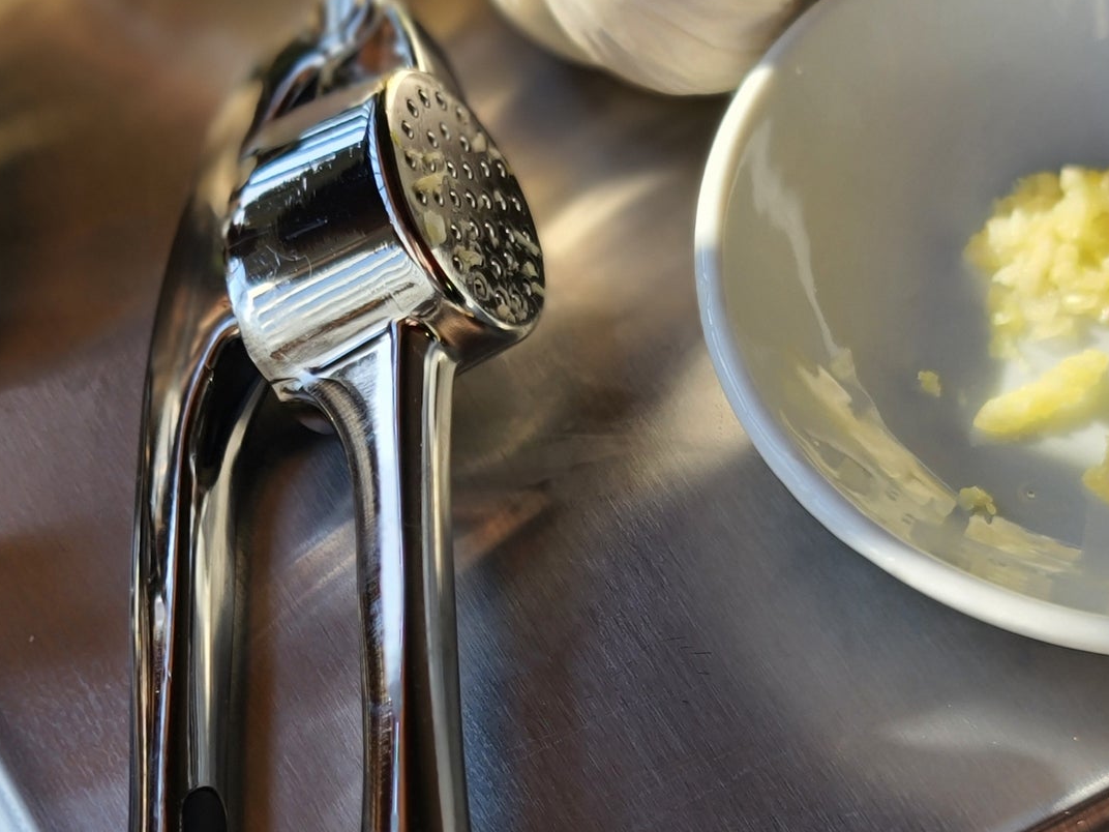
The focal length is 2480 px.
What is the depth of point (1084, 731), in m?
0.279
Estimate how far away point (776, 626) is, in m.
0.286
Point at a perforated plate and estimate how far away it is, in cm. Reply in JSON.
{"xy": [465, 201], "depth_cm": 28.5}
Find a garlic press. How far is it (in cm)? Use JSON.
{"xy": [361, 350], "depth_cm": 27.8}
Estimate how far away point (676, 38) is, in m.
0.300
